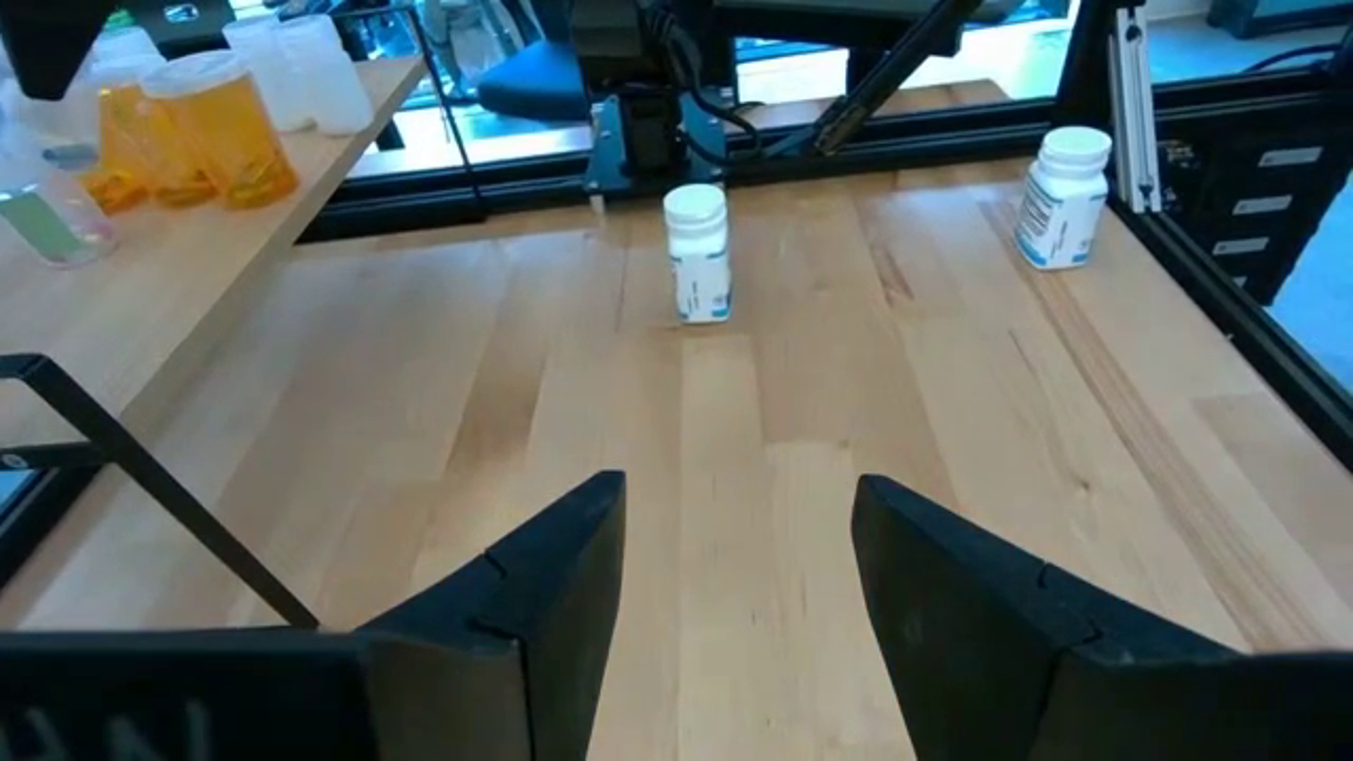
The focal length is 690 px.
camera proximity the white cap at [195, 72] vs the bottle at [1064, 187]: white cap
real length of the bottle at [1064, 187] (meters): 0.09
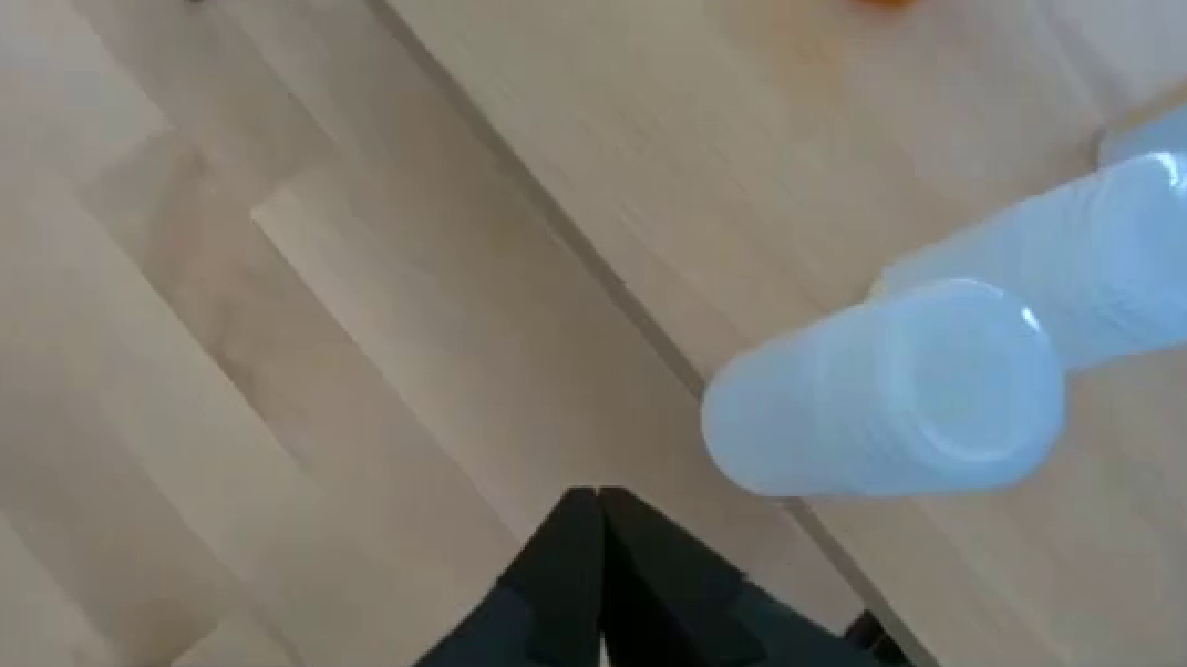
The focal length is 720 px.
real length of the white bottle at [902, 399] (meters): 0.07
